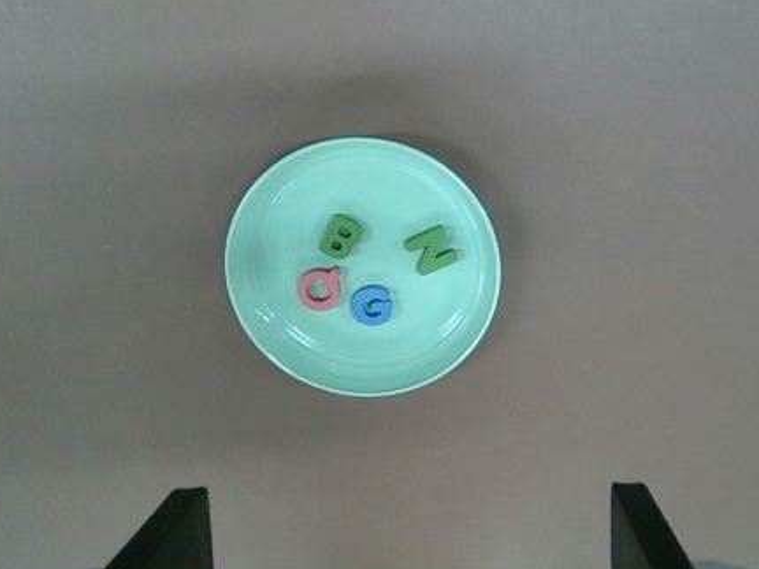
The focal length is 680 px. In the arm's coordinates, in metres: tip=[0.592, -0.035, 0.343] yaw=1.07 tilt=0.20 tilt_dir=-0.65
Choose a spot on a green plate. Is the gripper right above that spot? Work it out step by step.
Green plate: pixel (434, 283)
Going straight down, the gripper lands at: (448, 189)
Offset right in the picture ≈ -0.012 m
Offset up in the picture ≈ -0.075 m
Picture right, in the arm's axes = (cos(yaw), sin(yaw)) = (cos(1.07), sin(1.07)) = (0.480, 0.877)
Picture up, in the arm's axes = (-sin(yaw), cos(yaw)) = (-0.877, 0.480)
Move = offset right × picture right + offset up × picture up = -0.012 × (0.480, 0.877) + (-0.075) × (-0.877, 0.480) = (0.060, -0.047) m
New position = tip + move = (0.592, -0.035) + (0.060, -0.047) = (0.652, -0.082) m
Length of the move = √(0.060² + (-0.047)²) = 0.076 m
Lined up (within 0.02 m)? 0.076 ≥ 0.02, so no
